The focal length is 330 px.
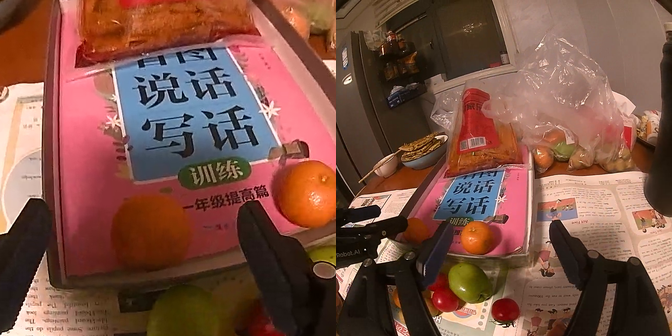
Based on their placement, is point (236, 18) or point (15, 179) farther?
point (236, 18)

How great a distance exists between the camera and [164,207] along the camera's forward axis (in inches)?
6.50

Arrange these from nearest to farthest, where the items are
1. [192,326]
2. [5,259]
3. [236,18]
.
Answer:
[5,259] < [192,326] < [236,18]

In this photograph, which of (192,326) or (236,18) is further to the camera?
(236,18)

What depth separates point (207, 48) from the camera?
11.92 inches

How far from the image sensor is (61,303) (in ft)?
0.584

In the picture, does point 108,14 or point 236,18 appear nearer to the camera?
point 108,14

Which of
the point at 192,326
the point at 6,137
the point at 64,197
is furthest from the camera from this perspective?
the point at 6,137

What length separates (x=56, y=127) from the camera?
231mm

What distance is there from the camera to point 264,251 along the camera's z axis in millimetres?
94

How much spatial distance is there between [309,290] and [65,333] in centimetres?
14.7

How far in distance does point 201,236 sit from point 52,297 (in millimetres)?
99

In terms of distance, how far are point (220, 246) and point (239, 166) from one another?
61mm

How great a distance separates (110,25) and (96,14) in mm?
19

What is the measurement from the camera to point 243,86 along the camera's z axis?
27.0 centimetres

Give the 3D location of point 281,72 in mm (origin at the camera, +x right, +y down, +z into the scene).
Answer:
(109, -87, 286)

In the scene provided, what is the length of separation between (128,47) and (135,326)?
0.220 metres

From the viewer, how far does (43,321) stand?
16.9cm

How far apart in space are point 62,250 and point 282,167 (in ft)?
0.521

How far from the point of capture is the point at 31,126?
24.8 centimetres

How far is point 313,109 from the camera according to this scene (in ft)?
0.859

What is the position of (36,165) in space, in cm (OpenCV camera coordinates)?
(-9.7, 0.0, 22.9)

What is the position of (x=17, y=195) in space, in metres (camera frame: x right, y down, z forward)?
(-0.106, 0.022, 0.214)
